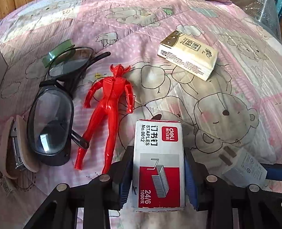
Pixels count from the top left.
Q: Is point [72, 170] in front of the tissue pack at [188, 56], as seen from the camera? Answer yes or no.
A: yes
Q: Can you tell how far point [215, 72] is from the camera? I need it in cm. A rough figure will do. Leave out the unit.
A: 18
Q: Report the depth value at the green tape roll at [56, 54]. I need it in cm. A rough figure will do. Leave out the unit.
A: 14
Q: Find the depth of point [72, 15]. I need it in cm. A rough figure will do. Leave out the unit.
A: 24
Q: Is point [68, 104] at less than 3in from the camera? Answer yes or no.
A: no
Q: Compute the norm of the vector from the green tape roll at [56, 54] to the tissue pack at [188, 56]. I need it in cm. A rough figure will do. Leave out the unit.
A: 16
